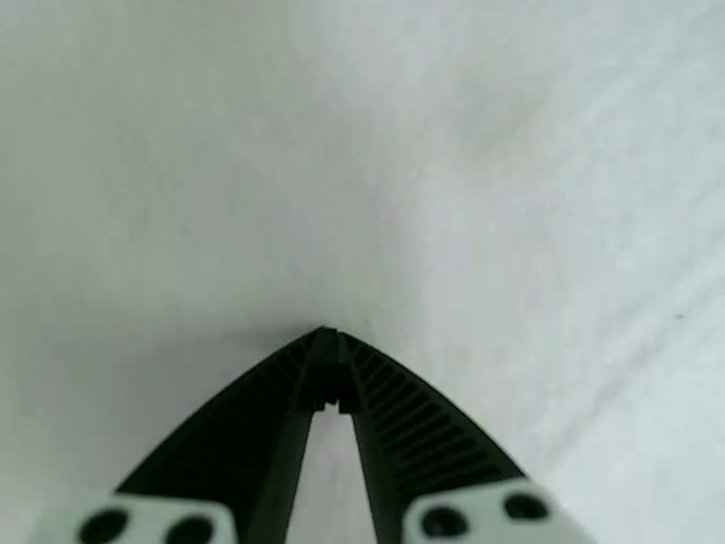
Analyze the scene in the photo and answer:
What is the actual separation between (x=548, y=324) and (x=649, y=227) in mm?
30

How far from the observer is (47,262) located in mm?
122

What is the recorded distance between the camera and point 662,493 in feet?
0.396

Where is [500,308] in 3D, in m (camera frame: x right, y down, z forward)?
(0.031, 0.009, 0.115)

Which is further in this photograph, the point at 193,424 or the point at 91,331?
the point at 91,331

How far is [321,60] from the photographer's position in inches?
4.28

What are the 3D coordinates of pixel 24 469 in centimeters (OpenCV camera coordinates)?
(-8.5, 5.0, 12.9)

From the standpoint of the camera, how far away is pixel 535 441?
0.393 ft

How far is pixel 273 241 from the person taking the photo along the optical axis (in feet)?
0.383

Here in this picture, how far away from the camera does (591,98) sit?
0.107 meters

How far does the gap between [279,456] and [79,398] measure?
6.7 cm

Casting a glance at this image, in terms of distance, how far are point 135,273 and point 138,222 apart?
12 millimetres

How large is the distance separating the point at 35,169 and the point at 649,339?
143 mm

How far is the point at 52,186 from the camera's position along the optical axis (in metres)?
0.119

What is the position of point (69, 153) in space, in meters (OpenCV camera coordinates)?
(-0.067, -0.027, 0.117)

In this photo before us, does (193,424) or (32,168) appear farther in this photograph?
(32,168)

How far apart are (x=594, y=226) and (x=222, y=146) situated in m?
0.083

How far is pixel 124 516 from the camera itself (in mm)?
73

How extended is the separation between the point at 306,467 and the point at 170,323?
0.157 feet

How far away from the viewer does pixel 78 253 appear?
0.396 ft

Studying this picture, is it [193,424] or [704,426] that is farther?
[704,426]
